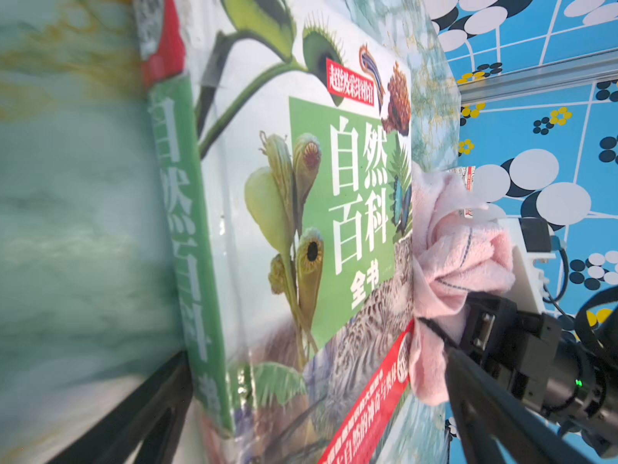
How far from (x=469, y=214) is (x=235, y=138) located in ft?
0.782

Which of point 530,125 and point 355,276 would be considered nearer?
point 355,276

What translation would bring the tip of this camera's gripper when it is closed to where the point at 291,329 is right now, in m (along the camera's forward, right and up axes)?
(0.006, -0.009, 0.010)

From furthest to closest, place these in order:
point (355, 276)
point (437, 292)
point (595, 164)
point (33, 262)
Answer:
point (595, 164) > point (437, 292) > point (355, 276) > point (33, 262)

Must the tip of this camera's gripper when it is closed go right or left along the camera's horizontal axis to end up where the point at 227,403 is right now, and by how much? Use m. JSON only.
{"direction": "left", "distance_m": 0.027}

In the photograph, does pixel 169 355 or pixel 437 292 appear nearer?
pixel 169 355

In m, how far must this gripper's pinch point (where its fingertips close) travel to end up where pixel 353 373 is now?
0.062

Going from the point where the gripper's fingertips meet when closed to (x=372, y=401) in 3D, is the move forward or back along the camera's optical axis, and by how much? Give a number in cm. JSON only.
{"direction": "forward", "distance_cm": 7.3}

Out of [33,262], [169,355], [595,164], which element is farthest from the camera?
[595,164]

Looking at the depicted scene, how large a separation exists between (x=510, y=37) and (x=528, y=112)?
17.3cm

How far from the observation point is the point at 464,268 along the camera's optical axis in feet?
0.724

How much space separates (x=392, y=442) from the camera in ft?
1.001

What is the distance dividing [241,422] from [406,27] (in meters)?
0.321

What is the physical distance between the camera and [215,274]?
0.251ft

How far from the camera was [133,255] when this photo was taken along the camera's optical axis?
0.080 m

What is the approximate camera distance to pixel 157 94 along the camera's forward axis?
0.233 ft

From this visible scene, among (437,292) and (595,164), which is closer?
(437,292)

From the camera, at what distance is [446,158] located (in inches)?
17.44

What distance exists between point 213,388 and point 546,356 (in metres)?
0.240

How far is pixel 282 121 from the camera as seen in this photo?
0.094m

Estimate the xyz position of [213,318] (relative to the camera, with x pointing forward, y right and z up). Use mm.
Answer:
(78, -28, -23)

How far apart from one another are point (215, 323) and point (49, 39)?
78 millimetres

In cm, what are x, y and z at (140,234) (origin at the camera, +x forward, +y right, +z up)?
(8.1, -5.2, -0.1)

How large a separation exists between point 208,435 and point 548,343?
23.8 cm

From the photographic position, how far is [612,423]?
0.207 meters

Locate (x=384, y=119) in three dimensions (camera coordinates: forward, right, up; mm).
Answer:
(167, 50, 70)

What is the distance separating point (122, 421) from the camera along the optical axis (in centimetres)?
6.7
